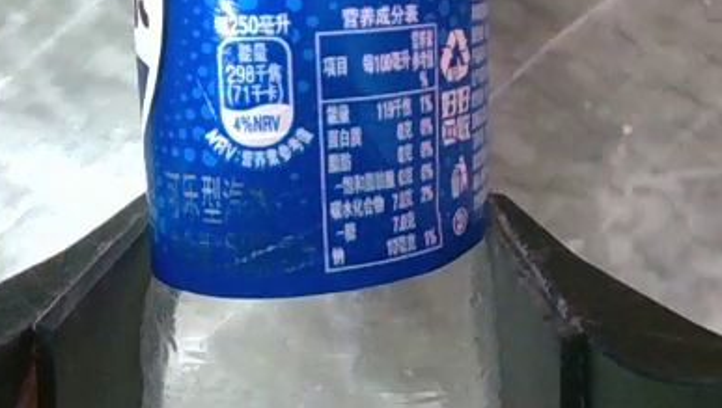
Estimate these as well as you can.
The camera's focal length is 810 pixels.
which one closer to camera, the point at (418, 95) or the point at (176, 384)? Answer in JSON.

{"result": "point at (418, 95)"}

please estimate depth for the point at (291, 71)
Report lengths in centimetres. Answer in JSON.

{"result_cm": 9.7}

What distance is the point at (400, 340) from the camera at in centimetres? Answer in JSON.

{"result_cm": 19.5}

Determine the distance from the point at (418, 95) to the point at (176, 384). Report lengths in centimetres. Answer in JSON.

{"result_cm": 12.8}

What is the depth value of the point at (452, 108) in centimetres? Answer in JSON.

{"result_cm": 10.7}

How far into the scene is the point at (390, 185), counting from the camera in centimetres? Answer in JSON.

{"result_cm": 10.4}

